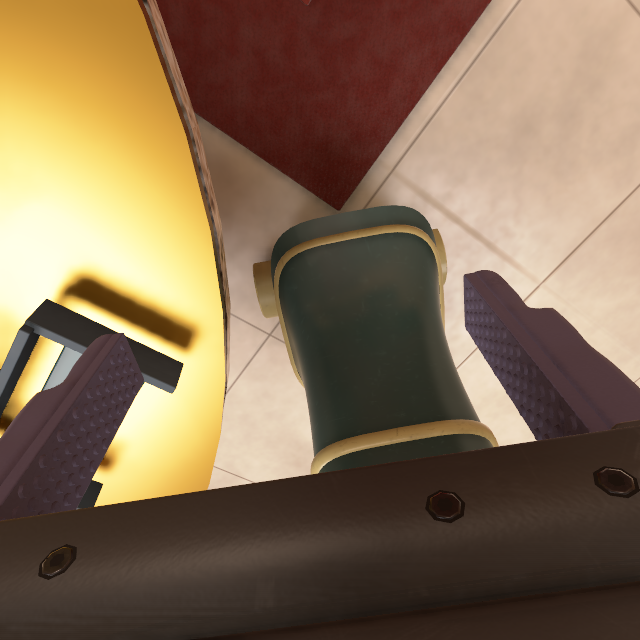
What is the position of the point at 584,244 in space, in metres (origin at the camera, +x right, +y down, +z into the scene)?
(0.714, -0.204, 1.237)

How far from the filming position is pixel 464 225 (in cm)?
118.5

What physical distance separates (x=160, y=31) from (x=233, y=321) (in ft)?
3.243

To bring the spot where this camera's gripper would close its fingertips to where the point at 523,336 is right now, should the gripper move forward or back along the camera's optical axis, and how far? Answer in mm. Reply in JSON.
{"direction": "back", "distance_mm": 44}

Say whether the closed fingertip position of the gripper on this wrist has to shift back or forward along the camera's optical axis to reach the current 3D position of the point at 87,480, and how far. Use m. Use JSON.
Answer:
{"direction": "back", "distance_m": 0.034}

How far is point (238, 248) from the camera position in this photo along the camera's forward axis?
117.2cm

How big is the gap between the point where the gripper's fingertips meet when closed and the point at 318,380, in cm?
64.8

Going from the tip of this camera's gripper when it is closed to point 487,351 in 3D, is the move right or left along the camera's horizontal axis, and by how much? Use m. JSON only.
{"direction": "right", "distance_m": 0.056}

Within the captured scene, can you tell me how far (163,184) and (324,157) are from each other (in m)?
0.780

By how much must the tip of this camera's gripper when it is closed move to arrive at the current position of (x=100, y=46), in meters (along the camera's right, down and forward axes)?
(-0.133, -0.178, 0.141)

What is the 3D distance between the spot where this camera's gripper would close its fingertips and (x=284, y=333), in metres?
0.833

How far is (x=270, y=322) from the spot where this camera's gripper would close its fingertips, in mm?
1144

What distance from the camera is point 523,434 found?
5.203ft

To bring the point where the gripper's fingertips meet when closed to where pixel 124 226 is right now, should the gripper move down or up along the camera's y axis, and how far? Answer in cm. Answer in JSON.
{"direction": "up", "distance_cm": 7.5}

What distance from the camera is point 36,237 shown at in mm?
352

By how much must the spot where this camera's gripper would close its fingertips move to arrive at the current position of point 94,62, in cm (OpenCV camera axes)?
(-13.9, -17.1, 14.5)

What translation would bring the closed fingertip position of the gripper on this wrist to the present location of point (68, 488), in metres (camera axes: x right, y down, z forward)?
(-0.053, 0.038, -0.042)

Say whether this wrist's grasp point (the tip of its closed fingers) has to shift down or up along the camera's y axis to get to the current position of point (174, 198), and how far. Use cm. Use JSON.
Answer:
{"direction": "up", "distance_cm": 9.5}

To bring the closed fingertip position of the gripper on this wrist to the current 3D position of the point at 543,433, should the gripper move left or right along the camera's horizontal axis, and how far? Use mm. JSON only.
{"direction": "right", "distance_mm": 57}

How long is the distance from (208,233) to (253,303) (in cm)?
90.0
